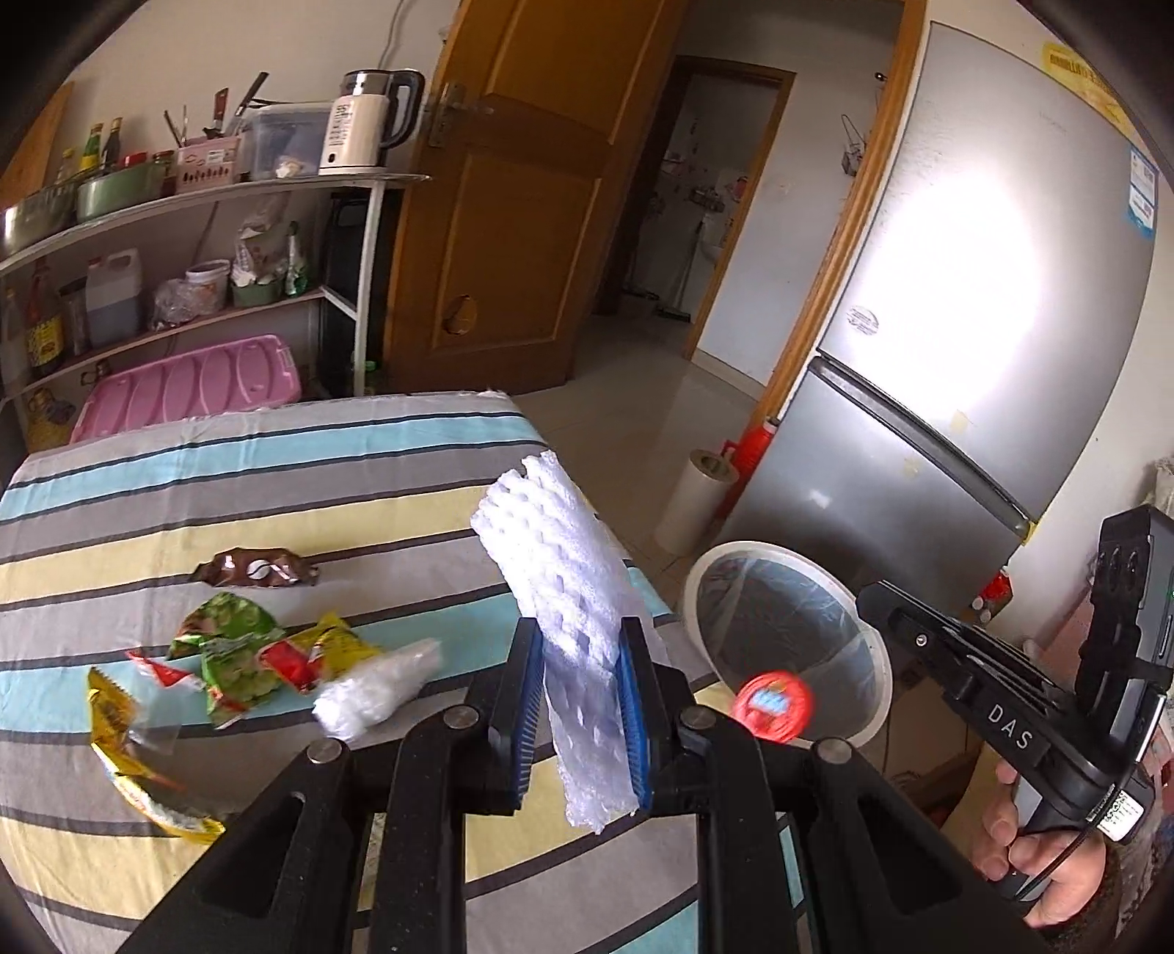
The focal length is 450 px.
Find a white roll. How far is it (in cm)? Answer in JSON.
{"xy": [706, 475], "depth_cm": 99.7}
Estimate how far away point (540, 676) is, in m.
0.109
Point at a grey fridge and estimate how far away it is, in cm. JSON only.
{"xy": [931, 448], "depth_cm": 53.9}
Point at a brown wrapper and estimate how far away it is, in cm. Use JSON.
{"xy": [234, 568], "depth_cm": 20.5}
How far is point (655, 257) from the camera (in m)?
3.030
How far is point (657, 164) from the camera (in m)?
2.289
